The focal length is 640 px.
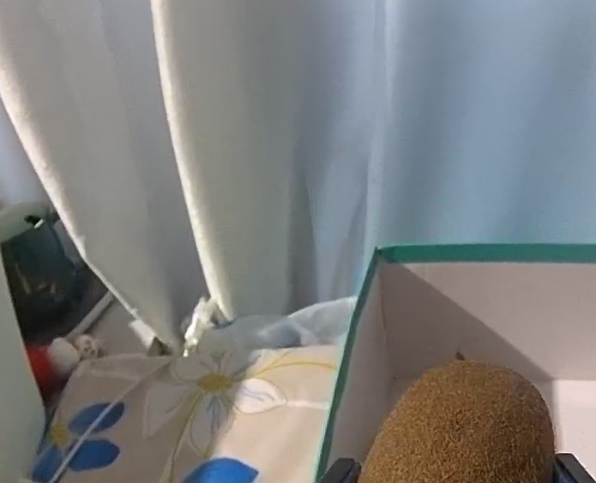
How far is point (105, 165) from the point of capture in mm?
490

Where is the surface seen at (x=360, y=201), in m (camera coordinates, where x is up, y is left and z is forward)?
(0.031, -0.049, 0.505)

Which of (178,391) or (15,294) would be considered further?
(15,294)

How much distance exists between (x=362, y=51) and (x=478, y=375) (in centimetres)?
34.0

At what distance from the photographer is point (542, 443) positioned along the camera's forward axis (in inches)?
4.81

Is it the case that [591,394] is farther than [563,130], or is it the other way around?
[563,130]

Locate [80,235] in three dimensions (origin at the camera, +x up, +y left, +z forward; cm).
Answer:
(0.8, 17.4, 49.0)

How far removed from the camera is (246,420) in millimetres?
418

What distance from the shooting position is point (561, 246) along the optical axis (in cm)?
34.3

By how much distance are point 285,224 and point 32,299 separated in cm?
23.7

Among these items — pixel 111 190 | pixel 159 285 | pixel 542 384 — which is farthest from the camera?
pixel 159 285

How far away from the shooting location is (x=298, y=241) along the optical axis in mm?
528

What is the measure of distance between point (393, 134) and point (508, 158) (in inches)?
3.66

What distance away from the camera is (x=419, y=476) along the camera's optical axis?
0.381ft

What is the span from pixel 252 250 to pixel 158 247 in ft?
0.296

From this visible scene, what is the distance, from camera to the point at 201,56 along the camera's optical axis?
16.09 inches

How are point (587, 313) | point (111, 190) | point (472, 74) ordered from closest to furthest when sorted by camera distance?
point (587, 313) → point (472, 74) → point (111, 190)

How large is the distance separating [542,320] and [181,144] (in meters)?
0.266

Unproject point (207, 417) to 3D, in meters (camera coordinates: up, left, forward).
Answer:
(-0.118, 0.065, 0.427)

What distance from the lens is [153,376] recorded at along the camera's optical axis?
18.45 inches

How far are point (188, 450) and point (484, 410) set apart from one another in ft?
1.043

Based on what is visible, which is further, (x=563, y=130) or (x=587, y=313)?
(x=563, y=130)

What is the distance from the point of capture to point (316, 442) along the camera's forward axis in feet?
1.285
